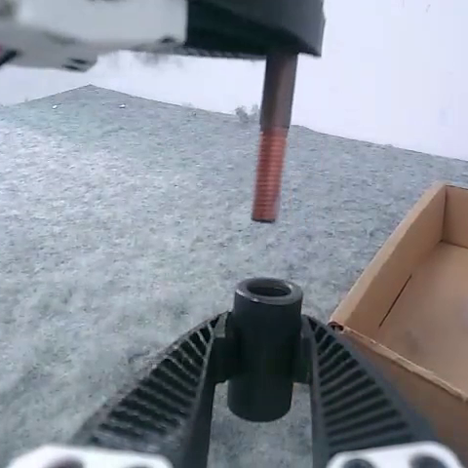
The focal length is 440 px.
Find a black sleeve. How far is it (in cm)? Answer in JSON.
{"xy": [265, 342], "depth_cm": 11.0}
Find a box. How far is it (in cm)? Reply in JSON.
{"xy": [399, 292], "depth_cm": 23.1}
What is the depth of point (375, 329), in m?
0.208
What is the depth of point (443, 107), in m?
0.395
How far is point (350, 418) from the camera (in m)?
0.084
